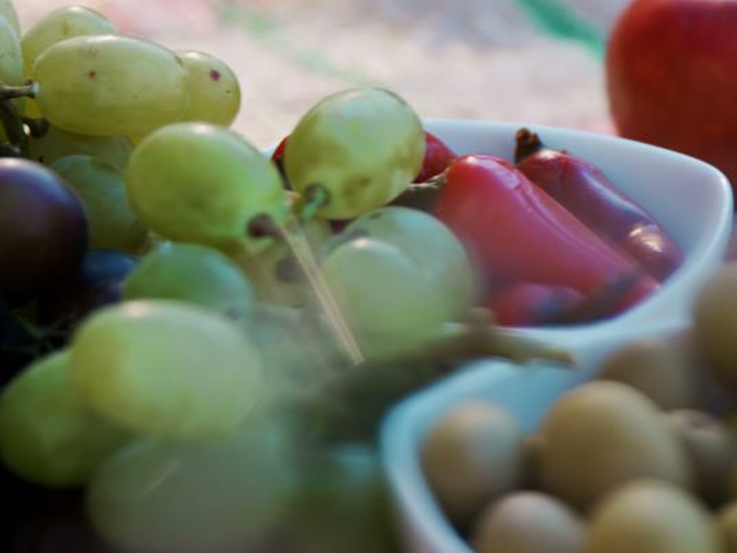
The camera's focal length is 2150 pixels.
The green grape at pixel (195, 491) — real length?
Probably 2.9 cm.
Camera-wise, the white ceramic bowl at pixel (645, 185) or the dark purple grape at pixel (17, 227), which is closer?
the dark purple grape
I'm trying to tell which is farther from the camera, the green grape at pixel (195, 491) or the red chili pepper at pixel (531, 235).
It's the red chili pepper.
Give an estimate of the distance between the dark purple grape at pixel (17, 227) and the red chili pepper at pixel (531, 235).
That's roughly 8.8 cm.
